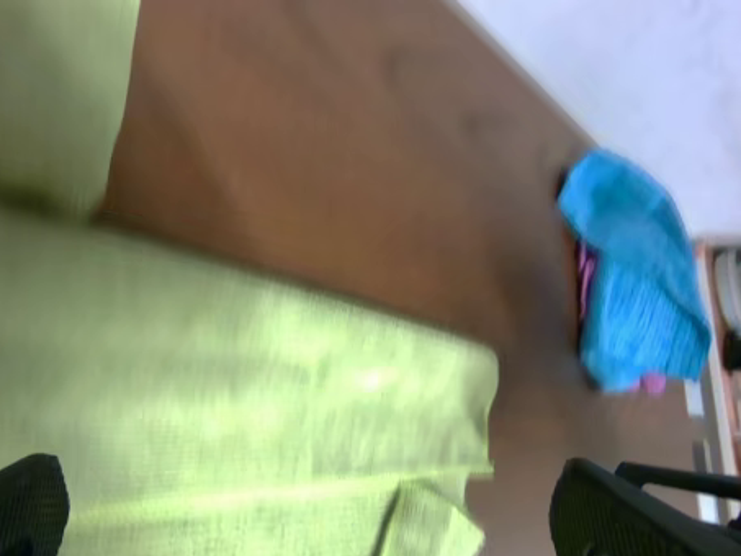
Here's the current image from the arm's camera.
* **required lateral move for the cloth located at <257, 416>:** Left.
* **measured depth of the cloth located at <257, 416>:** 23.1 cm.
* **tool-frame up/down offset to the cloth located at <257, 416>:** Down by 7.7 cm.
